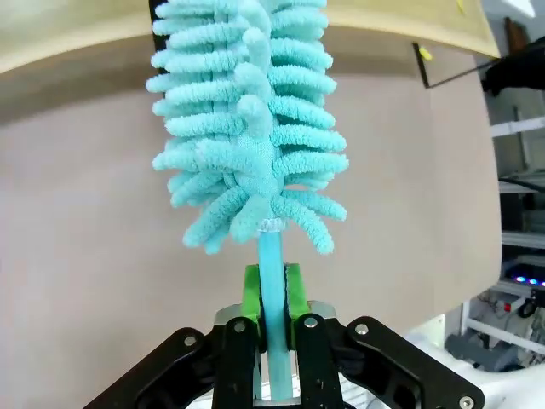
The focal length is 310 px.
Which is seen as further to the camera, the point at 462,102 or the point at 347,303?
the point at 462,102

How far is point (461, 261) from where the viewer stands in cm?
48.6

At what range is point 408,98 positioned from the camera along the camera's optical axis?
0.440m

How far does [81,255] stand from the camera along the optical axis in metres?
0.322

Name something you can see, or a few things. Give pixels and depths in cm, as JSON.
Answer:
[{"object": "duster", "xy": [251, 128], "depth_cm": 9.1}]

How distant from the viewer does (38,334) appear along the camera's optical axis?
0.304 m

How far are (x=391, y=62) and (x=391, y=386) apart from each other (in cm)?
47.6

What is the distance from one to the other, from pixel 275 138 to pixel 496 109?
2.433m

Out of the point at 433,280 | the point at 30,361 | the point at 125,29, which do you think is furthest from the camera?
the point at 433,280

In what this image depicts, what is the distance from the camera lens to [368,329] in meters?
0.100

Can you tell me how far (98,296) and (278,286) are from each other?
1.027 feet

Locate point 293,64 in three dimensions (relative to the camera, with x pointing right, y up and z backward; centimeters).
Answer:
(0.7, 5.1, -10.2)

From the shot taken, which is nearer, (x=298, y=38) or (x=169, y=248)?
(x=298, y=38)

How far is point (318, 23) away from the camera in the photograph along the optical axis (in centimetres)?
10.0

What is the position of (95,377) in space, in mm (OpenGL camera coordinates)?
(-241, -229, -328)

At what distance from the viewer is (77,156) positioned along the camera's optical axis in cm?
31.7

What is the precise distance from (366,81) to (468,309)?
190.3 cm

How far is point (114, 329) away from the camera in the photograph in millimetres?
335
